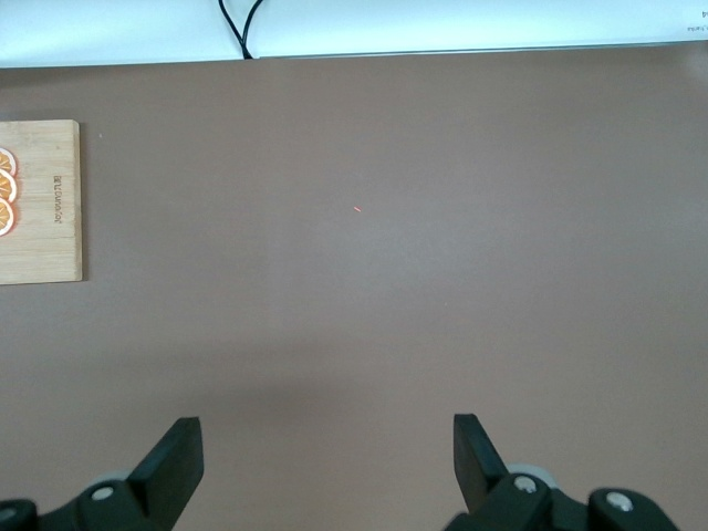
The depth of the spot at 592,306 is 25.7 in.
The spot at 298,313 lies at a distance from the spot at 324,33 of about 17.0 in.
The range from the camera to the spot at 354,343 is 25.2 in.
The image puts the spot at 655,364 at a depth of 25.6 in.
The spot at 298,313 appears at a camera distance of 25.2 in.
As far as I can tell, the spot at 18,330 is 24.8 in from the camera.
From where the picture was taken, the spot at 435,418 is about 25.1 in away.
